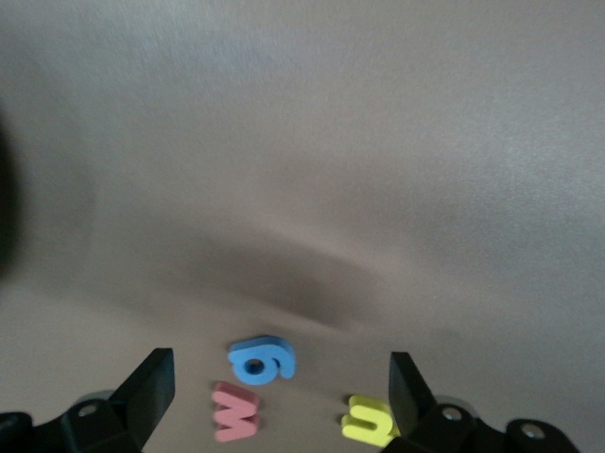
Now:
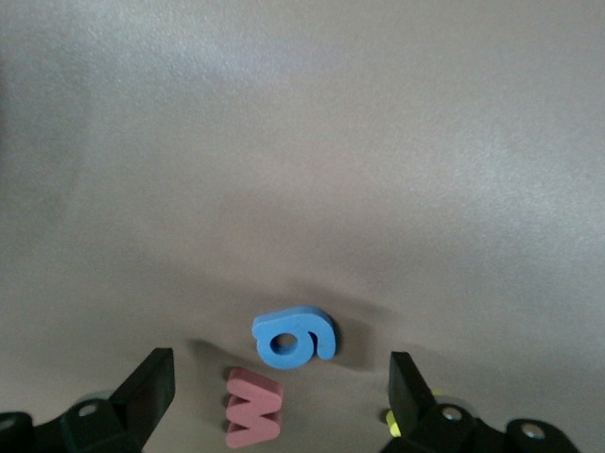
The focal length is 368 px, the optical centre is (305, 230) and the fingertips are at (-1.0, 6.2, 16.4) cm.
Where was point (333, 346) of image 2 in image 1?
[292, 368]
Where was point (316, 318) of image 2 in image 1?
[277, 348]
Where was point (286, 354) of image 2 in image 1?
[256, 374]
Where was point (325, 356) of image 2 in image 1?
[287, 376]
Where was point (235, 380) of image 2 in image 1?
[219, 392]
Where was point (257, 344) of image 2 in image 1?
[233, 367]
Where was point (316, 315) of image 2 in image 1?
[277, 346]
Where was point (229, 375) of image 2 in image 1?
[215, 387]
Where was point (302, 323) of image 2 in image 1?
[267, 351]
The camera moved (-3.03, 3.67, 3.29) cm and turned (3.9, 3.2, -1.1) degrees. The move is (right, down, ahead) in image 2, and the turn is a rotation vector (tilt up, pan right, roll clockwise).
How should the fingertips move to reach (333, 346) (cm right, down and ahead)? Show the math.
Same point in image 1: (292, 368)
Lens distortion: small
Corrected for the turn = (292, 368) rotated by (-3.9, -3.2, 1.1) degrees = (268, 397)
Disparity in x = 268 − 333 = -65 px
Pixels from centre = 268 − 305 = -37 px
Depth = (focal length × move right − pixels from centre × move ahead) ÷ disparity = (368 × (-3.03) − (-37) × 3.29) ÷ (-65) = (-1115.04 − (-121.73)) ÷ (-65) = -993.31 ÷ (-65) = 15.3 cm
Right of the camera = (x − centre x) × depth ÷ focal length = (333 − 305) × 15.3 ÷ 368 = 1.2 cm
Down from the camera = (y − centre y) × depth ÷ focal length = (346 − 230) × 15.3 ÷ 368 = 4.8 cm
From the fingertips = (right, down, depth) − fingertips = (1.2, 4.8, 15.3) − (-1.0, 6.2, 16.4) = (2.2, -1.4, -1.1) cm
Between the fingers? maybe
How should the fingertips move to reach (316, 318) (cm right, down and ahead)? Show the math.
Same point in image 1: (277, 348)
Lens distortion: small
Corrected for the turn = (277, 348) rotated by (-3.9, -3.2, 1.1) degrees = (253, 376)
Disparity in x = 253 − 316 = -63 px
Pixels from centre = 253 − 305 = -52 px
Depth = (focal length × move right − pixels from centre × move ahead) ÷ disparity = (368 × (-3.03) − (-52) × 3.29) ÷ (-63) = (-1115.04 − (-171.08)) ÷ (-63) = -943.96 ÷ (-63) = 15.0 cm
Right of the camera = (x − centre x) × depth ÷ focal length = (316 − 305) × 15.0 ÷ 368 = 0.4 cm
Down from the camera = (y − centre y) × depth ÷ focal length = (318 − 230) × 15.0 ÷ 368 = 3.6 cm
From the fingertips = (right, down, depth) − fingertips = (0.4, 3.6, 15.0) − (-1.0, 6.2, 16.4) = (1.4, -2.6, -1.4) cm
Between the fingers? no
